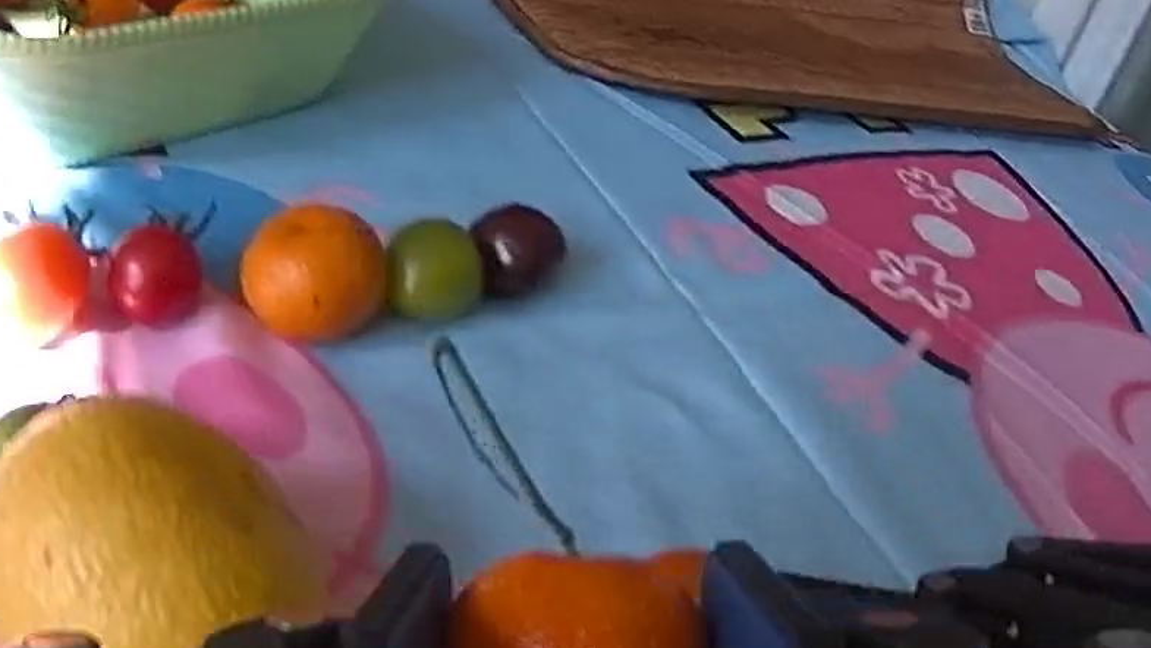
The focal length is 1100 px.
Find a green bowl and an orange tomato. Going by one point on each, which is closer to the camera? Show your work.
Green bowl: at (163, 78), depth ≈ 31.0 cm
Orange tomato: at (317, 264), depth ≈ 27.3 cm
Depths: 27.3 < 31.0
Answer: orange tomato
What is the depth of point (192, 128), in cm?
34.4
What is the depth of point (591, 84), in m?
0.47
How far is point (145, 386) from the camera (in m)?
0.25
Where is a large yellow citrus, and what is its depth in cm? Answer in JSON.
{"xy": [122, 522], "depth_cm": 15.8}
